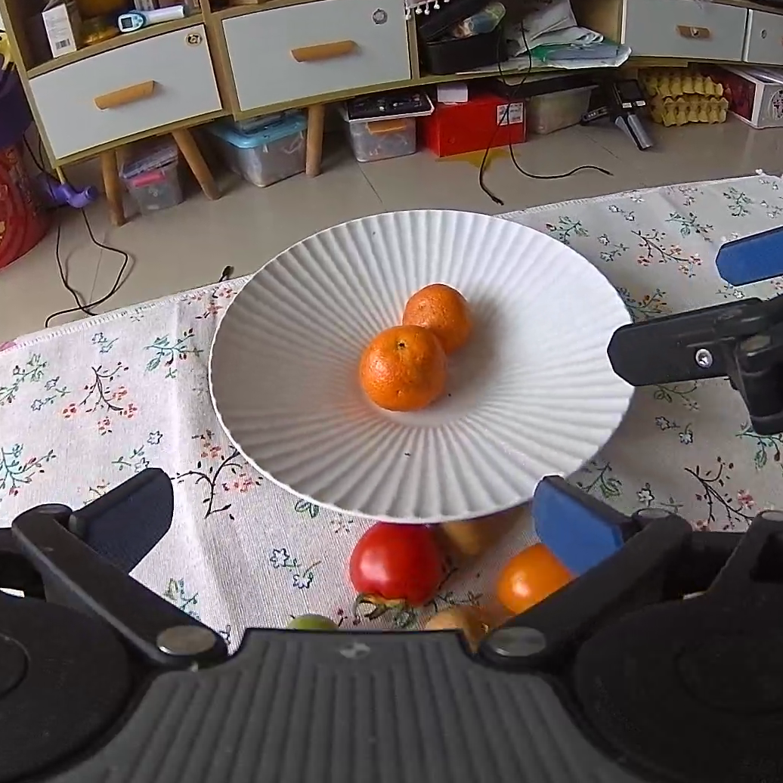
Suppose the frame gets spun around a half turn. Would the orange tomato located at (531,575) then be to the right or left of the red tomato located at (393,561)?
left
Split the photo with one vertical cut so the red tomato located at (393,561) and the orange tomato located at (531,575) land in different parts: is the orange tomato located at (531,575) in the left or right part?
right
